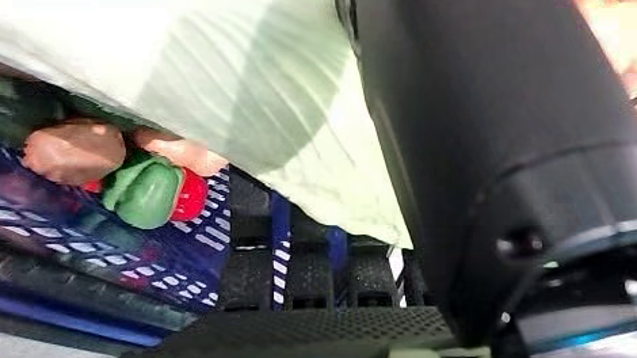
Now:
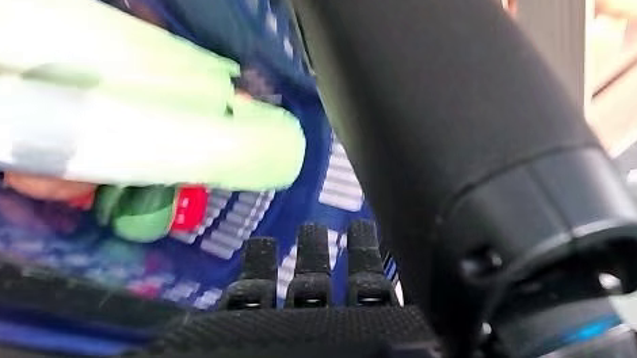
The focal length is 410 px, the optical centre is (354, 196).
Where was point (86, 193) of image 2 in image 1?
[98, 177]
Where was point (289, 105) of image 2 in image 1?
hidden
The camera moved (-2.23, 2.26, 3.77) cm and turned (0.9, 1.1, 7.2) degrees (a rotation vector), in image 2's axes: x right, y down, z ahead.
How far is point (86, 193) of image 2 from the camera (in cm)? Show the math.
Same point in image 1: (98, 177)
Lens distortion: small
Corrected for the turn = (98, 177) rotated by (-0.9, -1.1, -7.2) degrees = (87, 216)
Parallax in y = 216 - 193 = 23 px
Pixels from centre = 216 - 196 = 20 px
Depth = (focal length * move down - pixels from centre * move ahead) / parallax = (410 * 2.26 - 20 * 3.77) / 23 = (926.6 - 75.4) / 23 = 851.2 / 23 = 37.0 cm
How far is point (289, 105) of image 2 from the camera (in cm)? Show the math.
Same point in image 1: hidden, so can't triangulate
Depth by eye ≈ 46.4 cm
